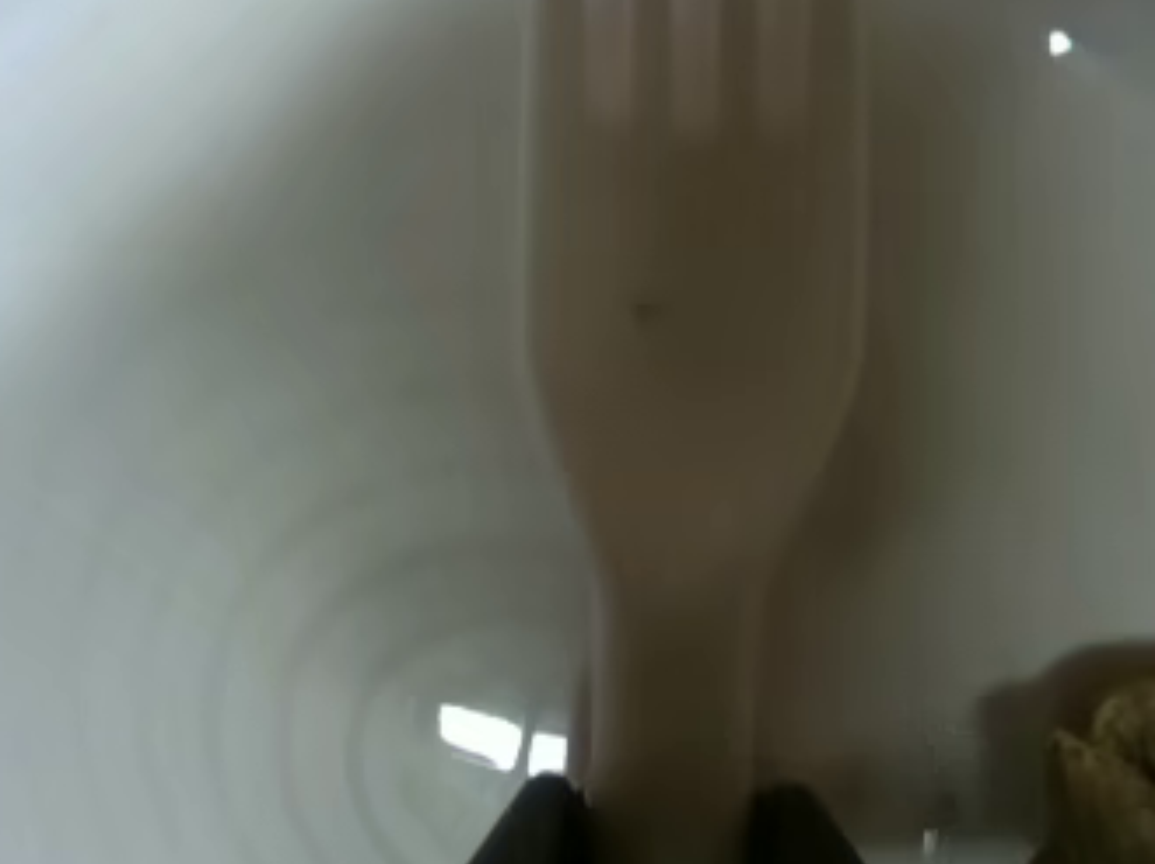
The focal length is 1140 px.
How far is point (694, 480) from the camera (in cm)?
9.0
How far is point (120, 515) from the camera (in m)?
0.103
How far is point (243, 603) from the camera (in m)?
0.102
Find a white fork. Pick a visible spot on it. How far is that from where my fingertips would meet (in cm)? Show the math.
Where the fingertips would meet: at (663, 841), depth ~ 9.5 cm
White fork: at (694, 225), depth ~ 8.5 cm
Ahead = object depth - fingertip depth = 8.5 - 9.5 = -1.0 cm
Right of the fingertips ~ 0.2 cm
Down from the fingertips ~ -5.0 cm
Distance = sqrt(ahead**2 + right**2 + down**2) = sqrt((-1.0)**2 + 0.2**2 + (-5.0)**2) = 5.1 cm
